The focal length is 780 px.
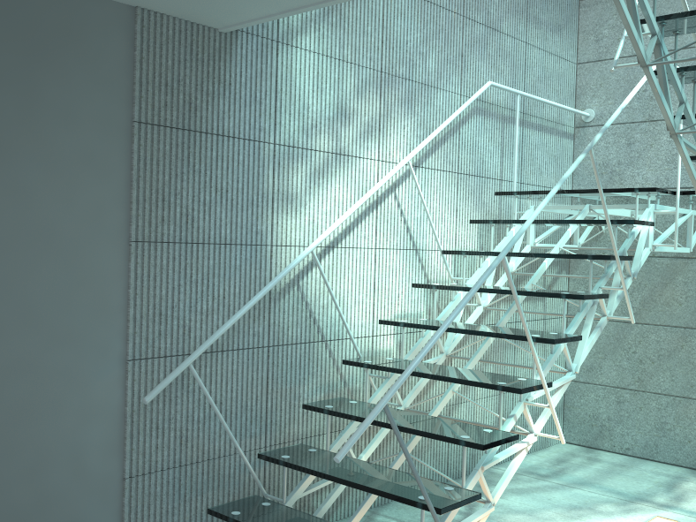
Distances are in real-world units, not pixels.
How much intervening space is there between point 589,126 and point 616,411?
178cm

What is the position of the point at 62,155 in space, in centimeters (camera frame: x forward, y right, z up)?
(243, -90, 33)

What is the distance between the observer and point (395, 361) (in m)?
3.29

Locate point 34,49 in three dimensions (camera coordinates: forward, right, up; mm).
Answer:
(2347, -956, 645)

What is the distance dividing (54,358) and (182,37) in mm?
1188

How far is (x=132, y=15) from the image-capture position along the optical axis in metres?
2.60

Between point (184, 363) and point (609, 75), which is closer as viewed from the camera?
point (184, 363)

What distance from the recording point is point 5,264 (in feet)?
7.56

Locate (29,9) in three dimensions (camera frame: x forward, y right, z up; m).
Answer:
(2.33, -0.96, 0.76)

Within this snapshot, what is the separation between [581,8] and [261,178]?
2970 mm

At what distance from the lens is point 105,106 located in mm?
2538

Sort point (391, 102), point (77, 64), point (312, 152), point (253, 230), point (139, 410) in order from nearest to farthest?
point (77, 64)
point (139, 410)
point (253, 230)
point (312, 152)
point (391, 102)

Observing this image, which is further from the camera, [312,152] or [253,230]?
[312,152]

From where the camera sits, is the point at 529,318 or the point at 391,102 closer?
the point at 391,102

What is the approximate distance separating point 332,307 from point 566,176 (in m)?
1.12

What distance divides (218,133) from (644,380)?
3.16m

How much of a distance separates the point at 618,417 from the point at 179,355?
312 centimetres

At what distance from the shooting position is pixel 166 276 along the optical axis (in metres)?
2.73

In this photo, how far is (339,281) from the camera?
11.2 ft

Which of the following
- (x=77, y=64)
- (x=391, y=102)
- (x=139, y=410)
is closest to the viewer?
(x=77, y=64)

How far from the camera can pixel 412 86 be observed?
377 cm

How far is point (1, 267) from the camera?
7.53 feet

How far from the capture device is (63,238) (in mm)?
2442
